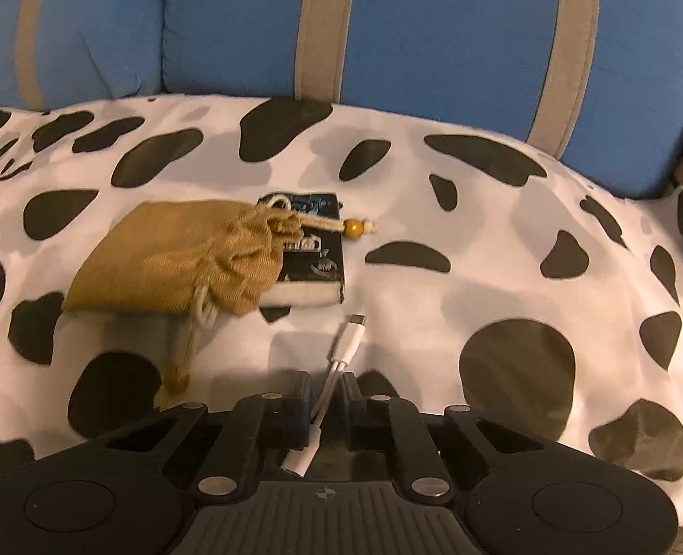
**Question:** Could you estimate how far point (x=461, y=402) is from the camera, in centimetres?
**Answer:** 15.1 centimetres

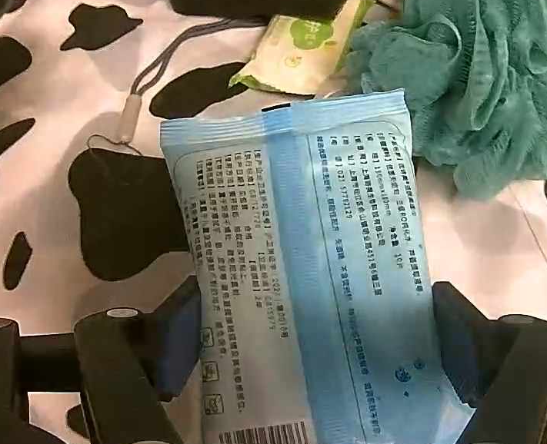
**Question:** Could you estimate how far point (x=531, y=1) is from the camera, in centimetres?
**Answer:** 19.8 centimetres

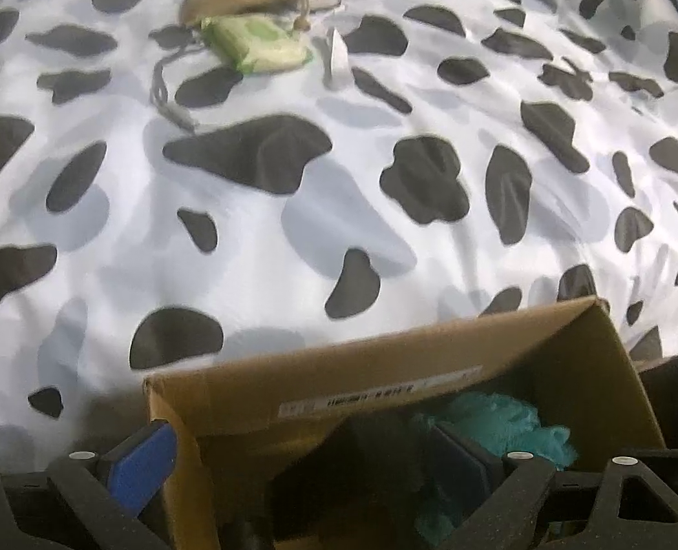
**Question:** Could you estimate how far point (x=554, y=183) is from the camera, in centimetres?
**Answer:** 34.4 centimetres

